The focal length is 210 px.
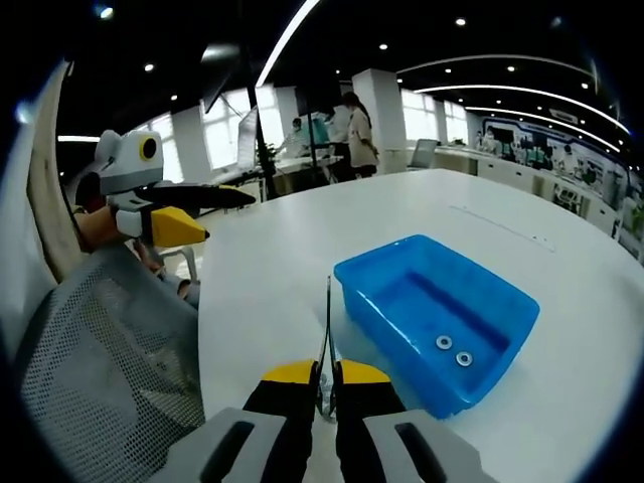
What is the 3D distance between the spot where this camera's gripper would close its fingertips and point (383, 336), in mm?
52

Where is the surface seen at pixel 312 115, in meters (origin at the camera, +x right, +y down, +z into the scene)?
(-0.106, -1.230, 1.546)

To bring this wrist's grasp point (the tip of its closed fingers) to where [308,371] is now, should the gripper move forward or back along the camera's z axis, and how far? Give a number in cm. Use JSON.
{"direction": "back", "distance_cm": 4.0}

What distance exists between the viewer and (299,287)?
0.886 ft

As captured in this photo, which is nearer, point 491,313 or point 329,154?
point 491,313

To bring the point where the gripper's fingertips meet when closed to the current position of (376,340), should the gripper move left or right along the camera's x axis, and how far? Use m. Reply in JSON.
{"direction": "right", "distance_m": 0.042}

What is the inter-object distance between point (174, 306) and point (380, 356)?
246 mm

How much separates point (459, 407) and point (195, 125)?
4.607 metres

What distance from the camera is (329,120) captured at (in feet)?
7.093

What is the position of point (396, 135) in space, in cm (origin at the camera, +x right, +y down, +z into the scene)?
(136.0, -228.7, 335.8)

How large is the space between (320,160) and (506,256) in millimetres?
2057

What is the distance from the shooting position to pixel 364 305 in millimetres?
168

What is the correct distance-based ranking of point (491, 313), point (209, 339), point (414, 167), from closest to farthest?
point (491, 313) → point (209, 339) → point (414, 167)

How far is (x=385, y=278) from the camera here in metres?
0.233

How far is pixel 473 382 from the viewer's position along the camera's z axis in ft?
0.386

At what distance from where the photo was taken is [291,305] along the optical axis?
0.242m

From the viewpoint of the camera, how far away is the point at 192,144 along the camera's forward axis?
306.0 cm

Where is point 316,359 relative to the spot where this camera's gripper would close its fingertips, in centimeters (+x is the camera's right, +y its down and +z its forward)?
(-1.1, 3.1, 5.0)

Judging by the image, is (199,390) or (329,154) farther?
(329,154)

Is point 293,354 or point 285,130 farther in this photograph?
point 285,130

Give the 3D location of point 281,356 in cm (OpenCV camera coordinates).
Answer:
(-4.1, 9.4, 18.1)

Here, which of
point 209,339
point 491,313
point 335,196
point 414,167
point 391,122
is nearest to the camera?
point 491,313

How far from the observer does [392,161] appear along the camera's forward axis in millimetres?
3272

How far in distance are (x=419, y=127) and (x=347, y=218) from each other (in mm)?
5481

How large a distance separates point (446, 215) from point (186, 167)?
171.36 inches

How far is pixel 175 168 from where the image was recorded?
309.5 centimetres

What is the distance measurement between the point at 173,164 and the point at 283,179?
2455 mm
